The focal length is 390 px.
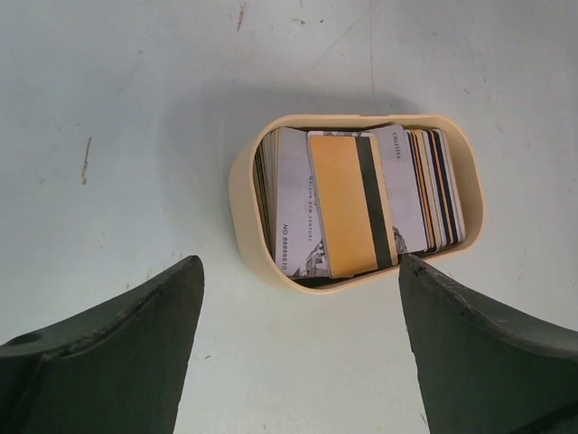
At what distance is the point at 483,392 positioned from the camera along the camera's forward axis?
79 millimetres

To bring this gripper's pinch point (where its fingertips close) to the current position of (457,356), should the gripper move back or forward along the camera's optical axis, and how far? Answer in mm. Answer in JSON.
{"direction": "back", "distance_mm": 58}

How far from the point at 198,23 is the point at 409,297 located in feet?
0.697

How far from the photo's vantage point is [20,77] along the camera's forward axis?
0.197m

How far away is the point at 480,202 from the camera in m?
0.286

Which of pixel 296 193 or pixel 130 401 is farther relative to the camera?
pixel 296 193

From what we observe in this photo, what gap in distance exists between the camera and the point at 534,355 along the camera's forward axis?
2.39 inches

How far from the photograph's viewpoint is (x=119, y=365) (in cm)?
8.4

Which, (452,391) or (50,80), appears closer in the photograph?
(452,391)

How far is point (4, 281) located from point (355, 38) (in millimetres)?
283

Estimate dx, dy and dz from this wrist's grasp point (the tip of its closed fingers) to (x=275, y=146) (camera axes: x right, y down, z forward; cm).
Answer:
(-1.2, -5.8, 7.1)

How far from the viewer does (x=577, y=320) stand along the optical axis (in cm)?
40.5

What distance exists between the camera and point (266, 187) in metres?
0.223

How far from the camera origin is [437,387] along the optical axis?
10.6 cm

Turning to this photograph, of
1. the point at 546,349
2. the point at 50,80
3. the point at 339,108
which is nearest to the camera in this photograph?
the point at 546,349

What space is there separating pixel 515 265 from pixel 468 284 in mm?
74

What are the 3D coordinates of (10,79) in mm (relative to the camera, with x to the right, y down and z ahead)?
(-137, -68, 195)

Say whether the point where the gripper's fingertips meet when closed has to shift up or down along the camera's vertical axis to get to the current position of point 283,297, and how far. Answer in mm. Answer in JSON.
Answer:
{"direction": "down", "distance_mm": 32}

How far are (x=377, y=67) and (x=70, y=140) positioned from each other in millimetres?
232

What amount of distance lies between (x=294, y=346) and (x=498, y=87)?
34.2 centimetres

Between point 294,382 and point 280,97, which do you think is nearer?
point 294,382

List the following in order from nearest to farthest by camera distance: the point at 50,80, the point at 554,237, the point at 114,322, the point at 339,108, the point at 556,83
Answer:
the point at 114,322 → the point at 50,80 → the point at 339,108 → the point at 554,237 → the point at 556,83

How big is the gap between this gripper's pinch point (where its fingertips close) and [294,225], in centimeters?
7.1

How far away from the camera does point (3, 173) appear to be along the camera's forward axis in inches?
7.40

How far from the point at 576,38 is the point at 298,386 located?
0.577 m

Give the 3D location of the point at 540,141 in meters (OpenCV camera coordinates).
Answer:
(0.282, -0.084, 0.421)

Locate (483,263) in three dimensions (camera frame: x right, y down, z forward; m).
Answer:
(0.176, 0.042, 0.343)
